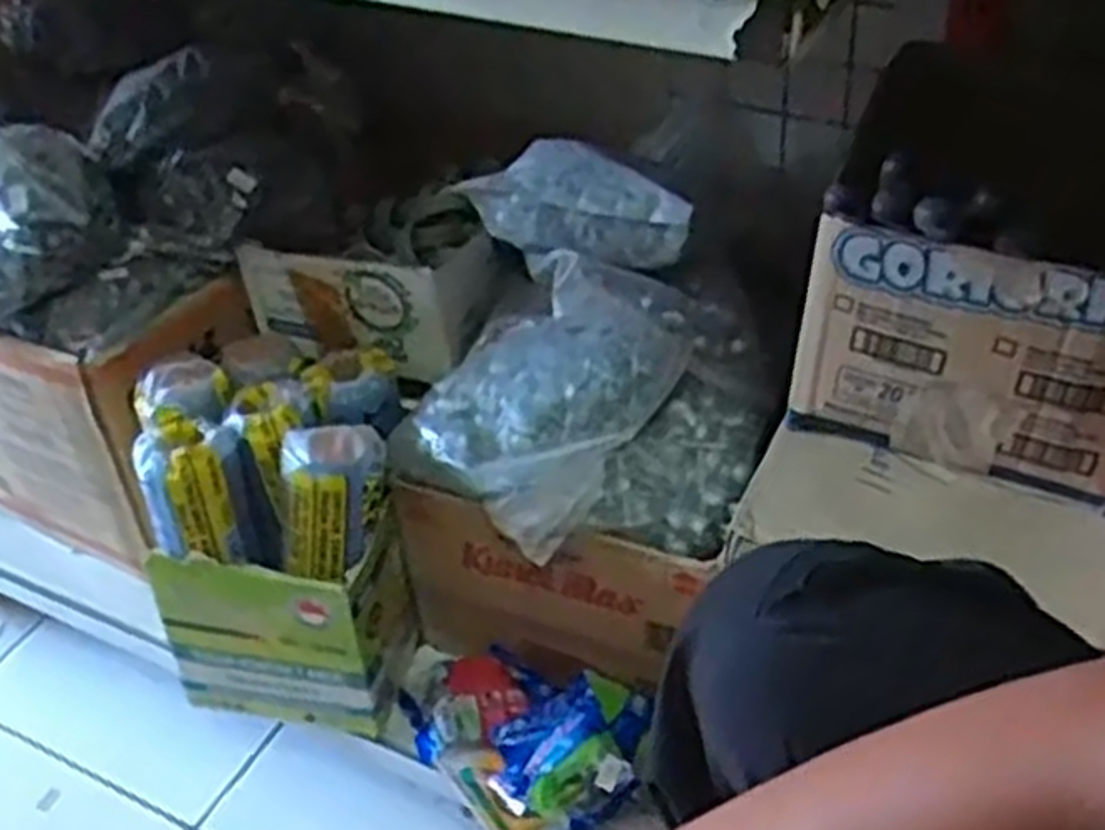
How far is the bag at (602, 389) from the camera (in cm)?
84.5
